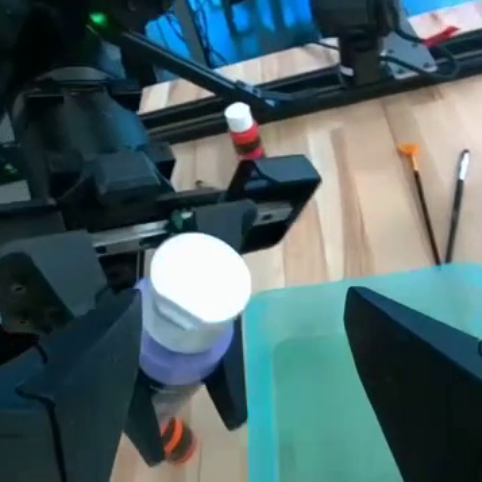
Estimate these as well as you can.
To shove the teal tray at pixel (323, 381) toward the middle of the image, which side of it do you press on, right or left? Answer in JSON.
Answer:
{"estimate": "right"}
Suppose someone pokes the teal tray at pixel (323, 381) so it slides right in the picture; does it go toward the centre or away from the centre of the frame? Answer in JSON.
Answer:
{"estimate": "away from the centre"}
